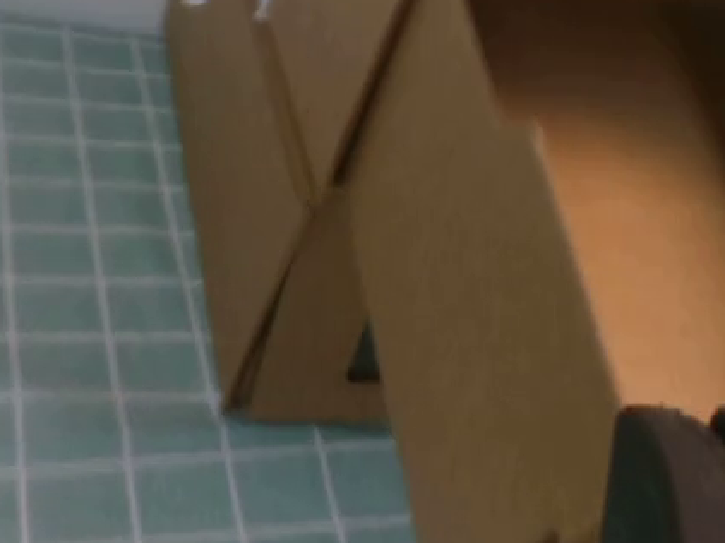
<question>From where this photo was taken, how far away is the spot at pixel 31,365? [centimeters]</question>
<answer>Estimated at 49.3cm.</answer>
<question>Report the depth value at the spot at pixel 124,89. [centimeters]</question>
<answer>It's about 67.1cm away.</answer>
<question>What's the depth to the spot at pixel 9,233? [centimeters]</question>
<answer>Roughly 54.9cm from the viewpoint.</answer>
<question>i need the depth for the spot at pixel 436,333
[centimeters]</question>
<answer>Its depth is about 34.1cm.</answer>
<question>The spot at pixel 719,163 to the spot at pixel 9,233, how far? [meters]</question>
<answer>The distance is about 0.366m.</answer>
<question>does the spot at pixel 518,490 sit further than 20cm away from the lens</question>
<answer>yep</answer>
